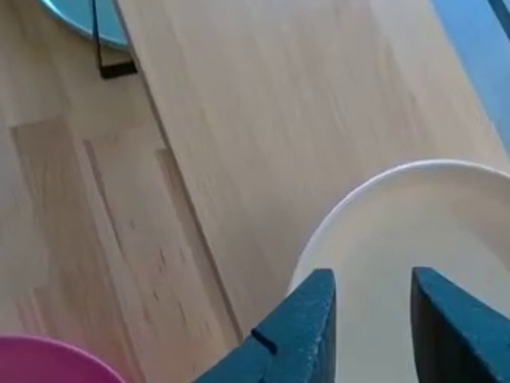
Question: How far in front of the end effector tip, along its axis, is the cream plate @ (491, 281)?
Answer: Approximately 148 millimeters.

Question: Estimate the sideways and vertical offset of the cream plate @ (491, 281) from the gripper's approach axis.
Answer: Go 78 millimeters to the right and 81 millimeters down.

